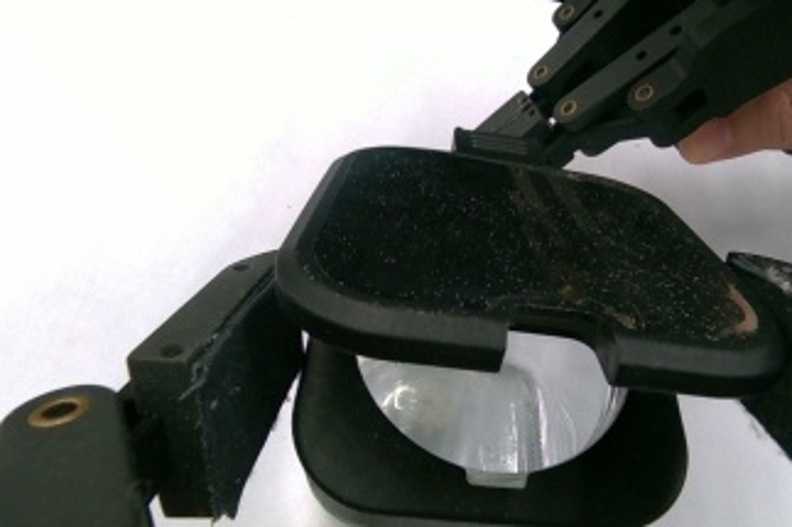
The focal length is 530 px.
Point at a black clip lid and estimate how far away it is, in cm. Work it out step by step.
Pixel: (447, 248)
Opposite edges: (287, 239), (750, 297)
Size in the image = √((750 - 287)² + (297 - 239)²) = 467 px
True size ≈ 6.9 cm
Distance = focal length · true size / size in the image = 530 · 6.9 / 467 = 7.8 cm
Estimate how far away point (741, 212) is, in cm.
25.6
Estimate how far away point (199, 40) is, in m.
0.277
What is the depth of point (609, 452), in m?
0.100
